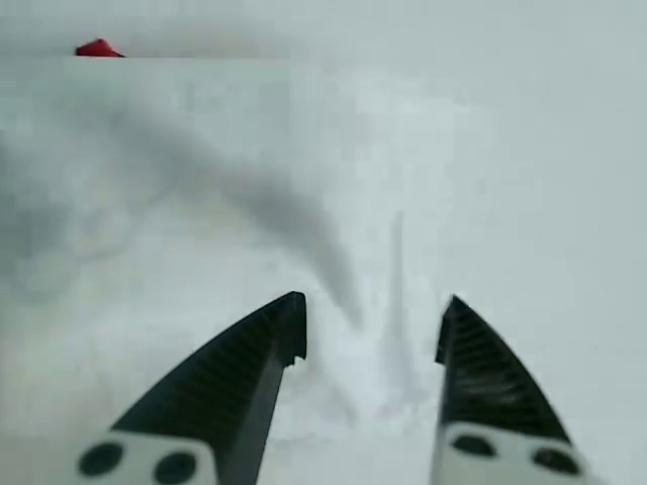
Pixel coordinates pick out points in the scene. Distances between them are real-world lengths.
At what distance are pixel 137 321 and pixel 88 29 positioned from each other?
5.87 inches

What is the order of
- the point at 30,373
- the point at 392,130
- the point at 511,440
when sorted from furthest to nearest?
the point at 392,130 > the point at 30,373 > the point at 511,440

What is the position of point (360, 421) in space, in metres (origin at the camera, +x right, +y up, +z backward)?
(0.015, -0.106, -0.271)

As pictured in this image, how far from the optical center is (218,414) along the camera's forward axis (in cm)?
8.6

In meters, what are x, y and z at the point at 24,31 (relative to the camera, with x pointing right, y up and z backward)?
(-0.151, 0.103, -0.221)

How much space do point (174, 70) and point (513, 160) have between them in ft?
0.701

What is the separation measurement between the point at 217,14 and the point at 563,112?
0.759 feet

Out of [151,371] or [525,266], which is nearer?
[151,371]

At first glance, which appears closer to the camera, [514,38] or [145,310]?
[145,310]

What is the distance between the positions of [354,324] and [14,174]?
19.1cm

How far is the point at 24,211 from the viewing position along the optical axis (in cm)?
22.2

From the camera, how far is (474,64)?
0.294 m

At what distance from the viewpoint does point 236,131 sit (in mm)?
247

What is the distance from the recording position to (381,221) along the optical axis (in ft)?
0.900

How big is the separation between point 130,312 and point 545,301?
0.842ft

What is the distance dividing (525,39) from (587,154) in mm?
89

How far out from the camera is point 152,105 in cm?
23.6

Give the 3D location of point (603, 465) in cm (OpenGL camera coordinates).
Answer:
(19.0, -15.8, -32.3)

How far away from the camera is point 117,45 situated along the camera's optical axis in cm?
23.3

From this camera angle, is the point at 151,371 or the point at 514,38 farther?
the point at 514,38

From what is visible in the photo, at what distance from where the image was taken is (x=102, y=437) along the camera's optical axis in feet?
0.250

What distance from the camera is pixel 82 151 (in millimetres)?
229

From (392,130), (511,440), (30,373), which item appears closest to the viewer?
(511,440)
